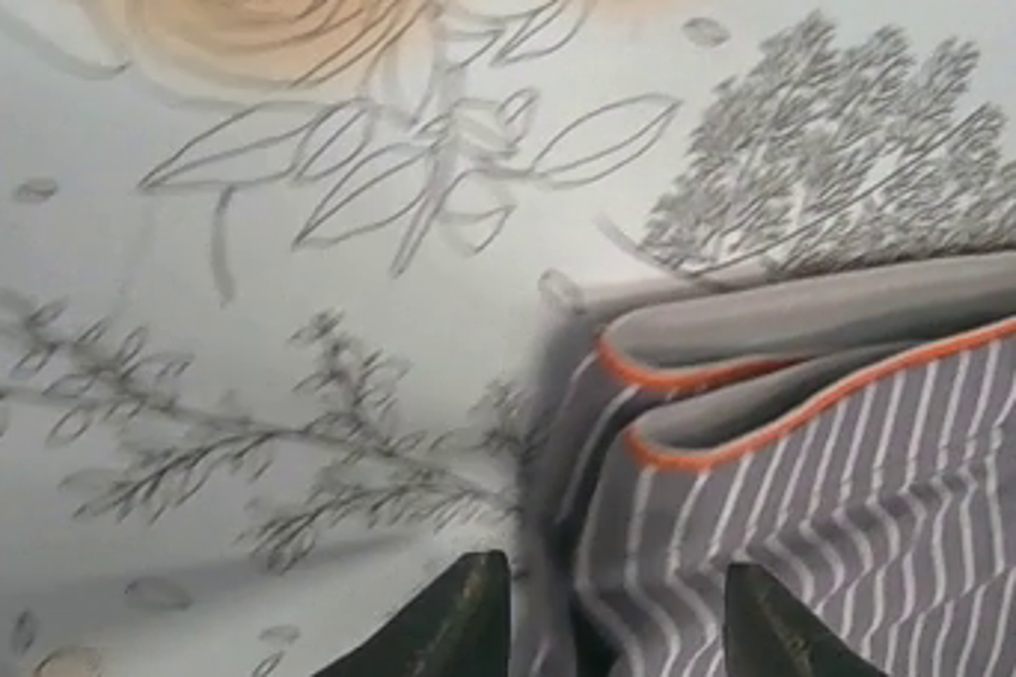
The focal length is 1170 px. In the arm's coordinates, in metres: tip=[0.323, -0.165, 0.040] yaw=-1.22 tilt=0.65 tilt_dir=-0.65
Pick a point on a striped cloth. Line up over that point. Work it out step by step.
Striped cloth: pixel (966, 449)
Where the gripper would land: (542, 514)
Gap right in the picture ≈ 0.071 m
Gap up in the picture ≈ -0.006 m (measured in the arm's xy plane; from this camera angle, the point appears above the landing spot)
Picture right, in the arm's axes = (cos(yaw), sin(yaw)) = (cos(-1.22), sin(-1.22)) = (0.344, -0.939)
Picture up, in the arm's axes = (-sin(yaw), cos(yaw)) = (0.939, 0.344)
Move = gap right × picture right + gap up × picture up = 0.071 × (0.344, -0.939) + (-0.006) × (0.939, 0.344) = (0.019, -0.069) m
Target = tip + move = (0.323, -0.165) + (0.019, -0.069) = (0.342, -0.234) m
Distance to move = √(0.019² + (-0.069)²) = 0.072 m
Lined up to begin with (within 0.02 m)? 0.072 ≥ 0.02, so no
